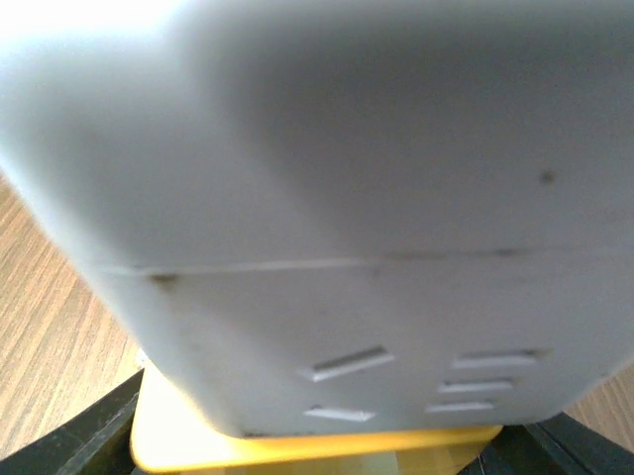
So how far is point 67,383 from point 61,275?
a. 2.1 cm b. 5.8 cm c. 4.2 cm d. 3.0 cm
Answer:
b
is point 495,442 further away than 3.7 cm from cam
a. No b. Yes
Answer:
b
Camera distance of point 61,275?
a. 27.1 cm b. 9.1 cm c. 13.1 cm d. 18.8 cm
Answer:
d
Give me the range from the camera to point 305,86.
a. 1.7 cm b. 5.1 cm c. 8.9 cm d. 2.9 cm
Answer:
d
